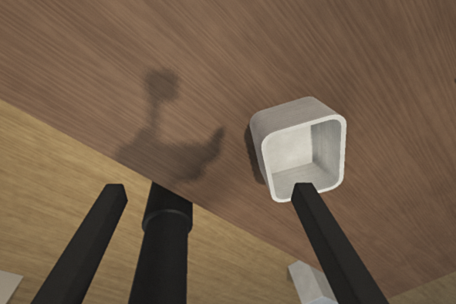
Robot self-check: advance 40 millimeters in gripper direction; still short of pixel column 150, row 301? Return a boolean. false
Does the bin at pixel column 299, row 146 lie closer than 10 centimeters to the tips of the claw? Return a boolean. false
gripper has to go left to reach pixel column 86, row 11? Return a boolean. true
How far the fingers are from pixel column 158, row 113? 17.7 centimeters
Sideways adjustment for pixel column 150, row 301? left 6.8 centimeters
